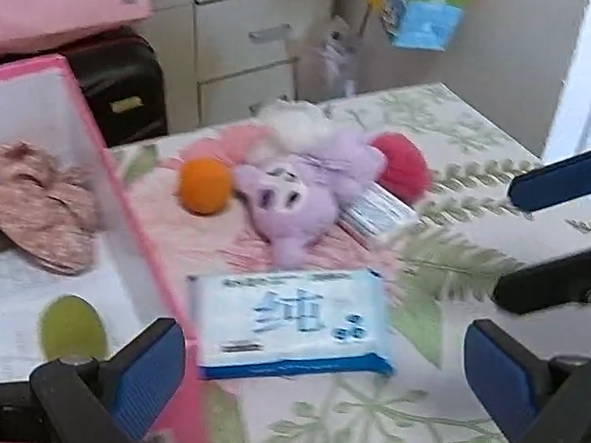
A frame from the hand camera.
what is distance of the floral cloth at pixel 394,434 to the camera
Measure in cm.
32.0 centimeters
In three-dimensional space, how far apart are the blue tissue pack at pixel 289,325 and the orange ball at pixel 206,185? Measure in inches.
5.4 inches
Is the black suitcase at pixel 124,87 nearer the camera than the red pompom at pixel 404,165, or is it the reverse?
the red pompom
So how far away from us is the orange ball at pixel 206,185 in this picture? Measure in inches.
17.3 inches
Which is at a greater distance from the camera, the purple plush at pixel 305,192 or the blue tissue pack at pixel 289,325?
the purple plush
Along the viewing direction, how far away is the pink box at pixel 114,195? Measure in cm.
30.6 centimeters
